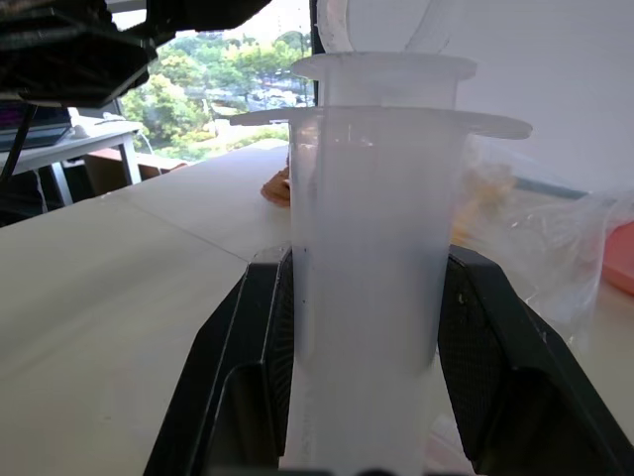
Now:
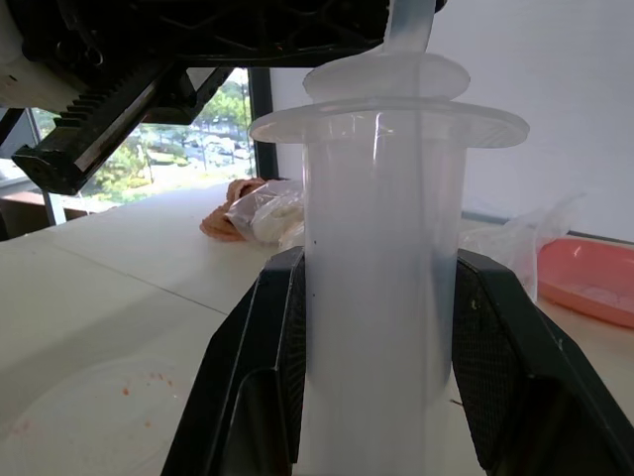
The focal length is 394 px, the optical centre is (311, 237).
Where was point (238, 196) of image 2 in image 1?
hidden
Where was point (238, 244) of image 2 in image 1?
hidden
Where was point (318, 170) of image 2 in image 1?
moved
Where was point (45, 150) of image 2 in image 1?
moved
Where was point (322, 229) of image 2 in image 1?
moved
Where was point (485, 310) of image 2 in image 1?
on the gripper
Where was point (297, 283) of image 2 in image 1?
on the gripper
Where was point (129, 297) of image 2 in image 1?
[198, 258]
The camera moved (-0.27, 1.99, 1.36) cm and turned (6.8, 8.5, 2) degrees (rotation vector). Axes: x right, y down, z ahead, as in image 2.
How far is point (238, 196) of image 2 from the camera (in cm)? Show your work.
Match in image 1: hidden, so can't triangulate
Depth ≈ 56.6 cm
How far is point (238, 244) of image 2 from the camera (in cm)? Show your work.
Match in image 1: hidden, so can't triangulate
Depth ≈ 55.1 cm
